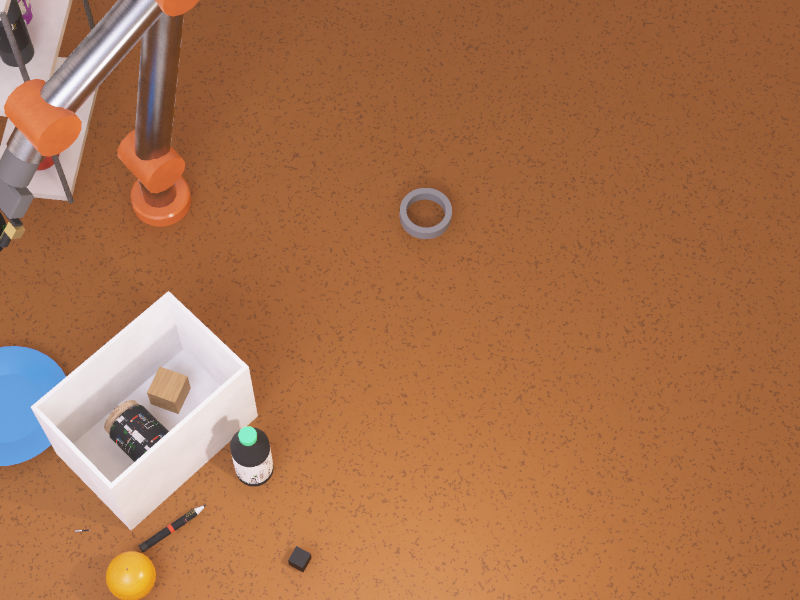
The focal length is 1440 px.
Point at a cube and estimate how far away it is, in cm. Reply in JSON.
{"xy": [169, 390], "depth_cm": 254.3}
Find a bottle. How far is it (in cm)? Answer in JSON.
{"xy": [252, 456], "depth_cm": 241.5}
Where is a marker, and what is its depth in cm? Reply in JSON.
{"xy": [170, 528], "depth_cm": 247.5}
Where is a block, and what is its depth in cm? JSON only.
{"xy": [299, 559], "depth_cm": 244.1}
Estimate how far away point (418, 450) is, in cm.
256.3
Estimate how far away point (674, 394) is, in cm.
262.1
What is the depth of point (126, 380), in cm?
254.3
